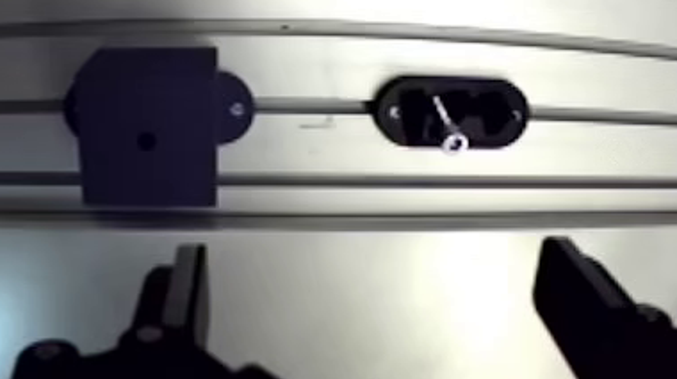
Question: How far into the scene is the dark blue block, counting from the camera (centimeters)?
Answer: 34.6 cm

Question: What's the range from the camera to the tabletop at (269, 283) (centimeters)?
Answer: 46.3 cm

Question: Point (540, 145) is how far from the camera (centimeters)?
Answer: 46.2 cm

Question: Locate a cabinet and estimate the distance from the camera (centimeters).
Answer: not in view

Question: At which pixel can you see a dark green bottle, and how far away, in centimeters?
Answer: no dark green bottle in this image

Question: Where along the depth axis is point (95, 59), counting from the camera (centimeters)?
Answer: 36.8 cm

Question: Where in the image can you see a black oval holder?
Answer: (451, 114)

